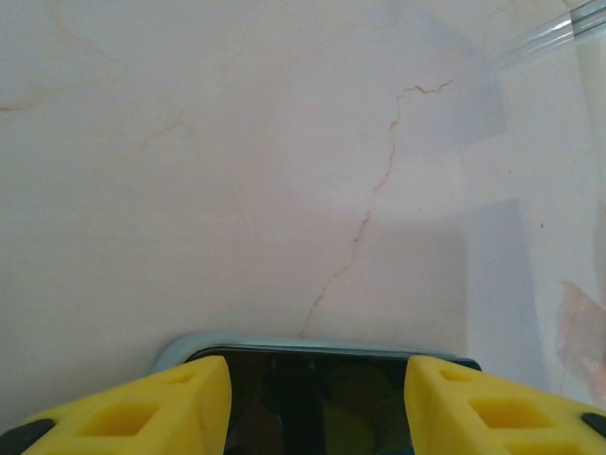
**Question:** Measured only along the gripper's pointing direction, how far away from the fingertips is the phone at x=318, y=411? Report lengths in inches.
**Answer:** 0.7 inches

**Question:** What planar nudge makes the fingers point straight at the phone at x=318, y=411? Report lengths in inches.
**Answer:** Right 0.1 inches, down 1.3 inches

